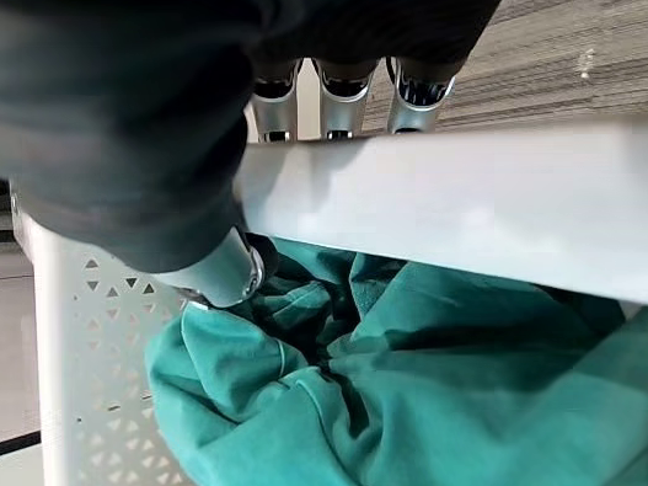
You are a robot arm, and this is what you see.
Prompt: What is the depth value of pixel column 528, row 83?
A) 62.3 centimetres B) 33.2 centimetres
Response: A) 62.3 centimetres

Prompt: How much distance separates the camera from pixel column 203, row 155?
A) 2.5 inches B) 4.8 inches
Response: A) 2.5 inches

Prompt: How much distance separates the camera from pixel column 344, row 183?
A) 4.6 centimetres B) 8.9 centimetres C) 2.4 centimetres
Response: B) 8.9 centimetres

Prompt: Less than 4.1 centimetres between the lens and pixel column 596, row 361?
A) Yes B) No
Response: B) No

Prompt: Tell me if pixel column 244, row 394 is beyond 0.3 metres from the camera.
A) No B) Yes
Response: A) No

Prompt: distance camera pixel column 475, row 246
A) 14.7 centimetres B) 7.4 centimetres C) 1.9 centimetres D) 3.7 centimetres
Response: B) 7.4 centimetres

